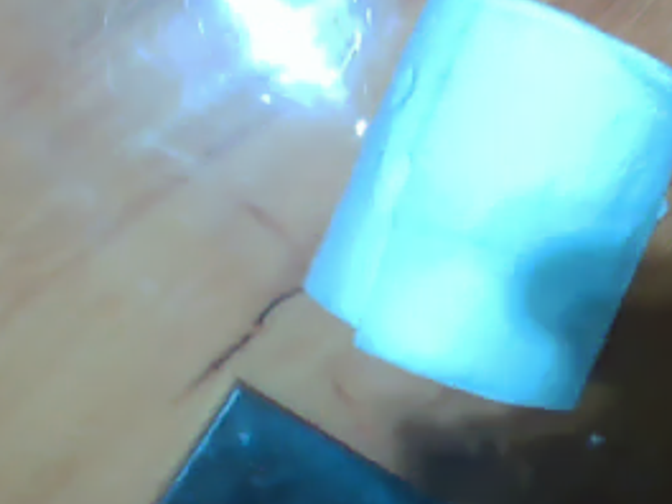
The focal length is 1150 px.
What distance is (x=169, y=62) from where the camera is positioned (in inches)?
16.30

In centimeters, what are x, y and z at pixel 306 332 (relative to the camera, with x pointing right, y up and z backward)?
(-1.1, -2.9, -42.2)

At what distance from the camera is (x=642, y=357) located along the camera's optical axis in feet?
1.371

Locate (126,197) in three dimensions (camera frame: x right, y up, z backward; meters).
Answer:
(-0.073, 0.019, -0.419)

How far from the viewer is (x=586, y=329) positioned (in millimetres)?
340

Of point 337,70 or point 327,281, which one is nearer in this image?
point 327,281

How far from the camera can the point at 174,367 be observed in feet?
1.393

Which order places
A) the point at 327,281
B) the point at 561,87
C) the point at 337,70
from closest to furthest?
the point at 561,87 → the point at 327,281 → the point at 337,70

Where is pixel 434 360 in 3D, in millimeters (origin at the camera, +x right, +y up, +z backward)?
(28, -31, -326)

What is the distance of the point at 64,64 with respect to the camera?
0.416 m

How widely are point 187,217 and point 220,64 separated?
55 millimetres

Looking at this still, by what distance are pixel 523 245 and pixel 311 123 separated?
0.118 m

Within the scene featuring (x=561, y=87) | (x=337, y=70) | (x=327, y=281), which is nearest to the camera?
(x=561, y=87)

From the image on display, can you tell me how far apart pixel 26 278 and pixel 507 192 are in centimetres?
18.9

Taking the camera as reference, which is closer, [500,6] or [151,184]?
[500,6]

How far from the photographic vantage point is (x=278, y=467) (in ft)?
1.383

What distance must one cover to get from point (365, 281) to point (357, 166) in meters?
0.041

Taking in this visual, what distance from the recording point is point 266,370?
1.390 ft

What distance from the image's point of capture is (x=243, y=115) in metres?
0.415

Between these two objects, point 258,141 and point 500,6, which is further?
point 258,141

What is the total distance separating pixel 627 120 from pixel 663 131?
16mm

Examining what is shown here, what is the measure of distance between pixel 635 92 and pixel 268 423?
183 millimetres

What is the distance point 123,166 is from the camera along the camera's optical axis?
41.8cm
